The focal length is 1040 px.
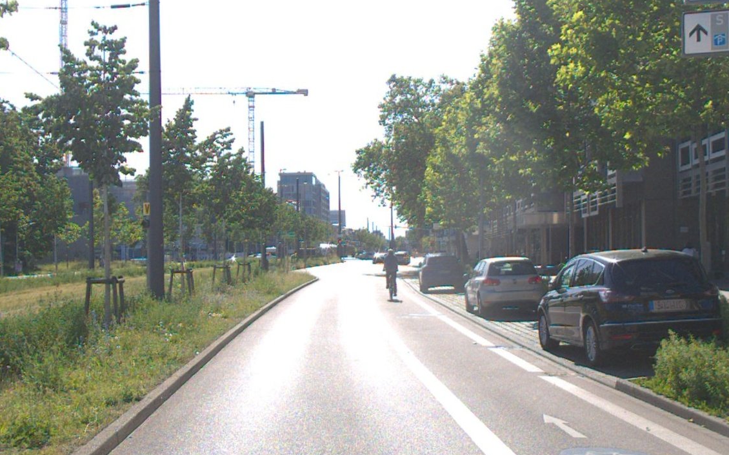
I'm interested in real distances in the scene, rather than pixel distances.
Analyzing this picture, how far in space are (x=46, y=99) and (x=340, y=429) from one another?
35.9 feet

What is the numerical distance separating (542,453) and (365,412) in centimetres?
242

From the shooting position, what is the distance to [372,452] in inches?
329

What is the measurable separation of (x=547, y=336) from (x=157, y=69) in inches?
450

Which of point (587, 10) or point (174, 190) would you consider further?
point (174, 190)

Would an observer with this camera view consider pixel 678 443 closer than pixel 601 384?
Yes

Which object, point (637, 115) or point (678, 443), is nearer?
point (678, 443)

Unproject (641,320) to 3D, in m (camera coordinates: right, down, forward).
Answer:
(3.93, 1.26, 14.92)

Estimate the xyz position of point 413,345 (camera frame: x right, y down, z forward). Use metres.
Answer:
(0.88, 2.04, 18.93)

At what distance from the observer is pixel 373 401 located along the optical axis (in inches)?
448

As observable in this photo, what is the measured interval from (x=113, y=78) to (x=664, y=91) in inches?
399

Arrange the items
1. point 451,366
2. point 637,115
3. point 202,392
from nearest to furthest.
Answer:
point 202,392, point 451,366, point 637,115

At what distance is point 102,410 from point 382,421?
263 cm

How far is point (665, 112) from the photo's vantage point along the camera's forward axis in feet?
60.6

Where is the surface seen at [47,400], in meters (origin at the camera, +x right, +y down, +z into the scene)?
(-2.67, 1.39, 8.67)

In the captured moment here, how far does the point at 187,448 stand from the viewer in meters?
8.34

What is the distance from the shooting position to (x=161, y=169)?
30.2 metres

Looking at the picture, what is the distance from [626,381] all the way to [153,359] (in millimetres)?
6243

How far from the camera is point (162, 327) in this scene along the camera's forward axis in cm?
1779

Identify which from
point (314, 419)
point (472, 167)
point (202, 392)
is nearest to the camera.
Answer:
point (314, 419)

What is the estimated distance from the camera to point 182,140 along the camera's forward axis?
29.7 meters

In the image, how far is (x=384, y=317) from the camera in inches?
1059

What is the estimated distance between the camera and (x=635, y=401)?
11980 mm
